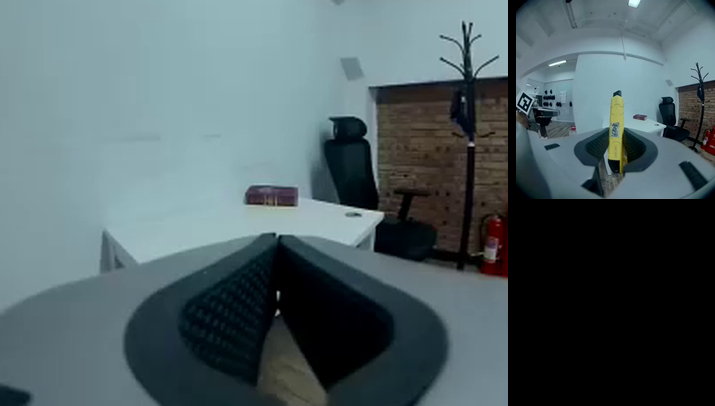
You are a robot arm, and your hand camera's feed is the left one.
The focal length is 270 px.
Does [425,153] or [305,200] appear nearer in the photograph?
[305,200]

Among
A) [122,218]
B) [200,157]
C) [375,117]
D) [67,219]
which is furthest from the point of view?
[375,117]

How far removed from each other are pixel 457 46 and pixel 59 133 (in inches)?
94.60

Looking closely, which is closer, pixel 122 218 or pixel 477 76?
pixel 122 218

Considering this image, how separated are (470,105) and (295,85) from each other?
1139mm

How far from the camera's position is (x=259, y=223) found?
3.257 feet

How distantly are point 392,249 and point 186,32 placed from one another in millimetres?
1529

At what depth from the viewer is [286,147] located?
4.946ft

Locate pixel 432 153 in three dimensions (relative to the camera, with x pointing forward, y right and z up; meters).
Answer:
(1.898, 1.456, 0.322)

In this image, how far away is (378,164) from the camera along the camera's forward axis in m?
2.22

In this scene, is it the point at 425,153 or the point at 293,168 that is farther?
the point at 425,153

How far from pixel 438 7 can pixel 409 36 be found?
0.33m

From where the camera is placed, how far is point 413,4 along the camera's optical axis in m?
1.48

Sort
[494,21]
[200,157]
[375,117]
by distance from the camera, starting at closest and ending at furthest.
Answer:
[200,157] < [494,21] < [375,117]

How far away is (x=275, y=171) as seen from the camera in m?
1.47

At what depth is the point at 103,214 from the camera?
855 millimetres

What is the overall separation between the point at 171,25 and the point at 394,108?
192.6 centimetres

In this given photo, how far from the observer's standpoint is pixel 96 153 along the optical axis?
2.582 feet

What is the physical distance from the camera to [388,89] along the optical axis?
1969mm

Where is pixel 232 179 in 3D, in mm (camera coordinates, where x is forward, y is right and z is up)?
(1240, -101, 106)

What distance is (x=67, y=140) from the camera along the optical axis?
0.72 metres

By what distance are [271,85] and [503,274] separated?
7.172 ft

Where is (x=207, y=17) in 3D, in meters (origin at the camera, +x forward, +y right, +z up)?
(0.925, -0.217, 0.761)
